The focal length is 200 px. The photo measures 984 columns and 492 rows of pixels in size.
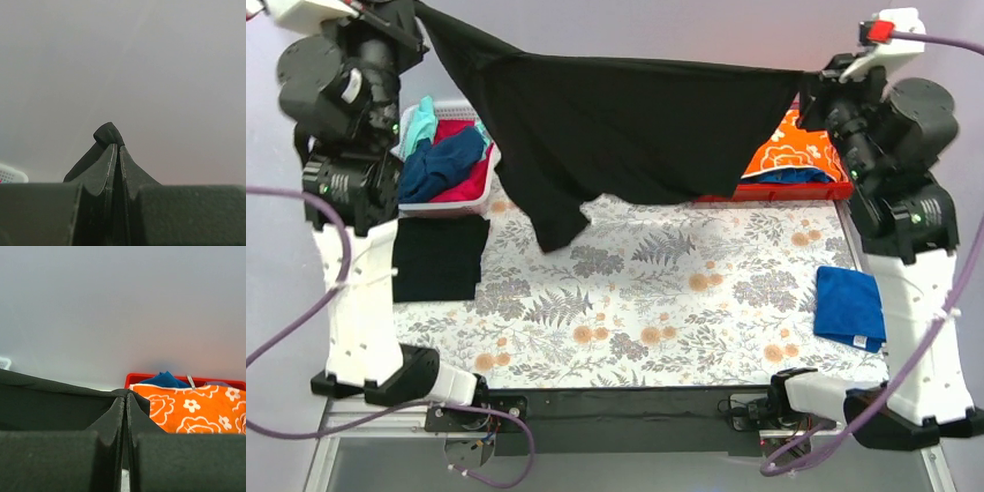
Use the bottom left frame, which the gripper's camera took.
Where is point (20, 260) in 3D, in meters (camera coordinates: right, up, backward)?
(-0.279, 0.295, -0.551)

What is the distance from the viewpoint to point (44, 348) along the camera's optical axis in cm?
76.6

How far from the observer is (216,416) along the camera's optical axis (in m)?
0.606

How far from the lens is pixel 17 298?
636mm

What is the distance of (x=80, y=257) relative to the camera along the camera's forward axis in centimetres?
51.9

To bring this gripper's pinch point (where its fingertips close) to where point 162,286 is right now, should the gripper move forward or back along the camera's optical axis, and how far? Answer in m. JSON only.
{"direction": "forward", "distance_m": 0.385}

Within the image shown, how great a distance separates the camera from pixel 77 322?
65.9 cm

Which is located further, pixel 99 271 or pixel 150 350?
pixel 150 350

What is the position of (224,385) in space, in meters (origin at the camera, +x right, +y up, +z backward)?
(0.357, -0.059, -0.697)

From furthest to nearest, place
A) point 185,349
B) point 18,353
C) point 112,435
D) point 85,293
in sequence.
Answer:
point 18,353, point 185,349, point 85,293, point 112,435

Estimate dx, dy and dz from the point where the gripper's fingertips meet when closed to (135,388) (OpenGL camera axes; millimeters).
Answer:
(44, -51, -583)

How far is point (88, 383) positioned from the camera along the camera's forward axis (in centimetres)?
86.6

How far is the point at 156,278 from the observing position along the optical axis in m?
0.522

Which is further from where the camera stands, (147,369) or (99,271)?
(147,369)

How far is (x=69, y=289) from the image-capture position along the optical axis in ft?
1.924

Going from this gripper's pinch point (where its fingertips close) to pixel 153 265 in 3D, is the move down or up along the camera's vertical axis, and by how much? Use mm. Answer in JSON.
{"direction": "up", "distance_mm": 280}

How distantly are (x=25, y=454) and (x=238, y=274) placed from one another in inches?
23.20

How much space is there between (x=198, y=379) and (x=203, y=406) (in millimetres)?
142

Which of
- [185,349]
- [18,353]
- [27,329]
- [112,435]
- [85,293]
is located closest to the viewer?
[112,435]

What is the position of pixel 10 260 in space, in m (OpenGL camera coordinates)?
(-0.308, 0.297, -0.556)

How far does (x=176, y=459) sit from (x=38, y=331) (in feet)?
2.515

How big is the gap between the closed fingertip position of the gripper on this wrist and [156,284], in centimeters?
46.4

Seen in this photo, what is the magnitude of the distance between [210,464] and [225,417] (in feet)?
2.227

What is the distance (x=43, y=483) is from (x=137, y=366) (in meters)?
0.727

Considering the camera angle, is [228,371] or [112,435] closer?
[112,435]

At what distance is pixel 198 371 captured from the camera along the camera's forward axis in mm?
720

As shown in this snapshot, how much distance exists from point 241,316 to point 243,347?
0.371 feet
